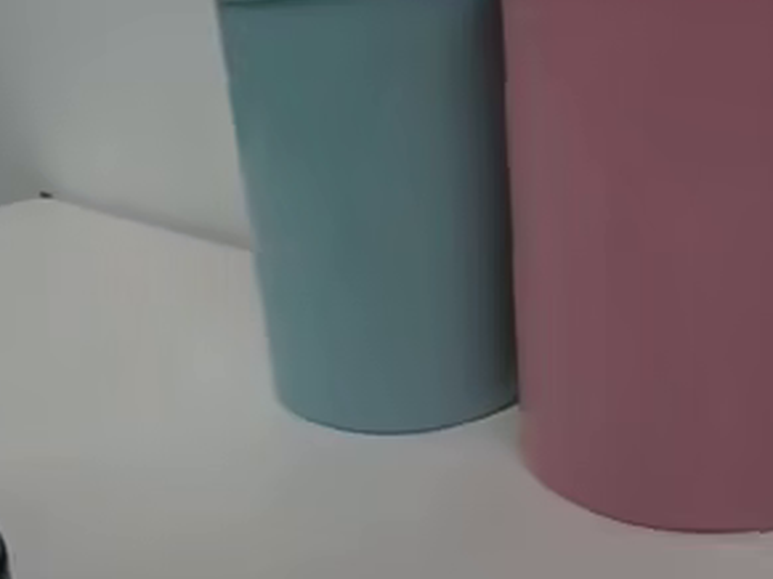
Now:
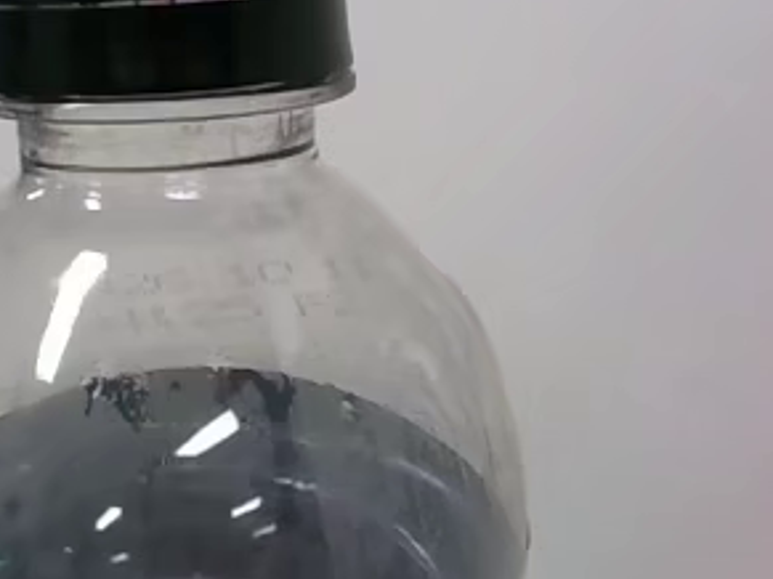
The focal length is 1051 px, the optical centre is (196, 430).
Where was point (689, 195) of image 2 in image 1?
out of view
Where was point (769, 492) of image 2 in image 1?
out of view
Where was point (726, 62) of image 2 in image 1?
out of view
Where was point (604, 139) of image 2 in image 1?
out of view
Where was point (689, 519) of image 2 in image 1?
out of view
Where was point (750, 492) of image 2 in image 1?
out of view
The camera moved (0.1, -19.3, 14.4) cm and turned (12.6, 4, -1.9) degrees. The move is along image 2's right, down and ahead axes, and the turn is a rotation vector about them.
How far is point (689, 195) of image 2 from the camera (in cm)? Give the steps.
Match in image 1: out of view, so can't triangulate
Depth ~ 36.2 cm
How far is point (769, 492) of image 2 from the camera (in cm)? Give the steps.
Match in image 1: out of view, so can't triangulate
Depth ~ 36.6 cm
